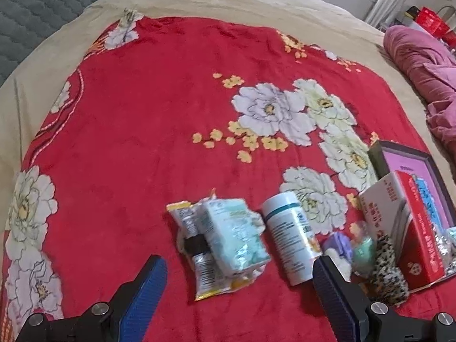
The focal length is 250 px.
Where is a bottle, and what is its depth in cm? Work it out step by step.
Location: (285, 218)
Edges: (275, 244), (311, 229)
Size in pixels = sqrt((311 - 275)^2 + (244 - 229)^2) = 39 px
Actual size ≈ 4.6 cm
Distance = focal length * actual size / size in pixels = 250 * 4.6 / 39 = 29.5 cm
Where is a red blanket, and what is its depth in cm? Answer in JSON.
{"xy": [172, 109], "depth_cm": 36.4}
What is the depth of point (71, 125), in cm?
29.8
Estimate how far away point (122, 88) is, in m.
0.36
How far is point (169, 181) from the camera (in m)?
0.30
